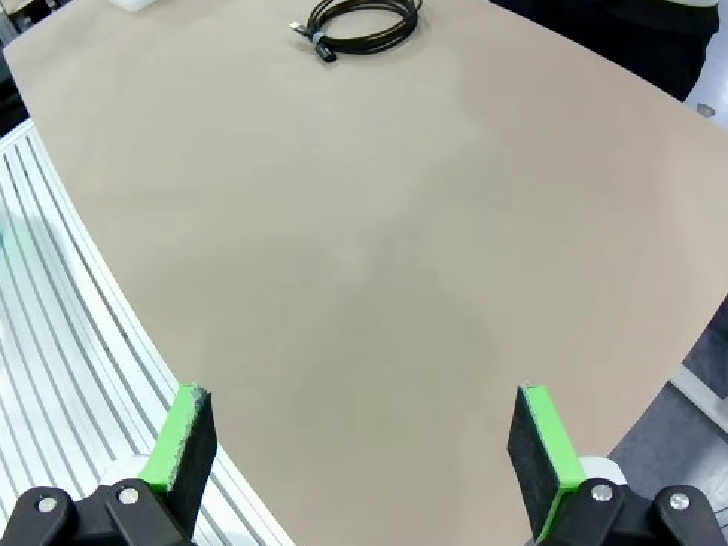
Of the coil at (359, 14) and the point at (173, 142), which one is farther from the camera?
the coil at (359, 14)
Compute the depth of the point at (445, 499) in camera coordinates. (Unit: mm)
around 356 millimeters
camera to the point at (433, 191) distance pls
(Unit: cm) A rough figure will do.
around 50 centimeters
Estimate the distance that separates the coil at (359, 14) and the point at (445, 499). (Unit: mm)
around 623 millimeters
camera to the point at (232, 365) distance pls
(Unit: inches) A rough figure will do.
around 17 inches
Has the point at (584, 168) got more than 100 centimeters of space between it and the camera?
no
